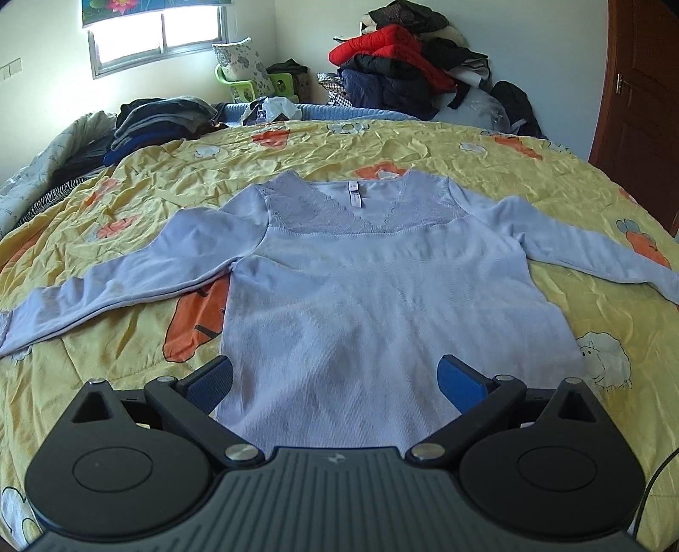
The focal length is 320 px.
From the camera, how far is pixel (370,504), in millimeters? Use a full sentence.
From the lens, pixel (370,504) is about 45 mm away.
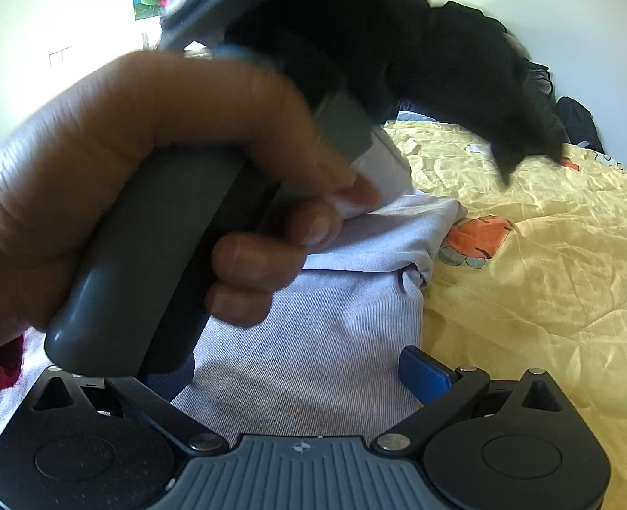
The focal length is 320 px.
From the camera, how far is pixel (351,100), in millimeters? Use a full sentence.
From the lens, pixel (351,100) is about 105 mm away.
